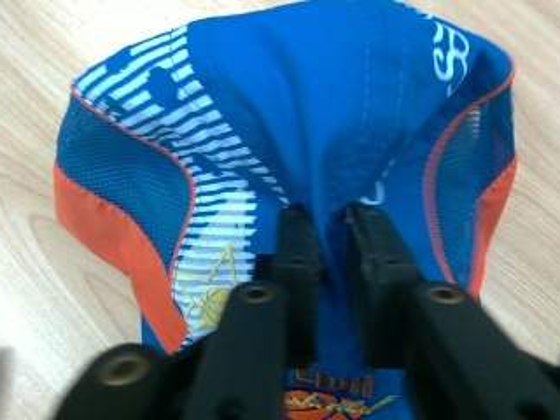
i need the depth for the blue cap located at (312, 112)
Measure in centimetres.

Close to 8.9 cm.

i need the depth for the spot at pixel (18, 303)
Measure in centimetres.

Close to 18.3 cm.

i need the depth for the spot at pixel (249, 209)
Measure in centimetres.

Close to 10.7 cm.

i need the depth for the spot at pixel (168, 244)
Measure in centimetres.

Close to 12.9 cm.

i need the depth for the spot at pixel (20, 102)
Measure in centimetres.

Close to 19.5 cm.

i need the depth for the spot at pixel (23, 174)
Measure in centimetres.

Close to 19.1 cm.

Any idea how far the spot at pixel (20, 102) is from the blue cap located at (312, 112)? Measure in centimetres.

~17.6 cm

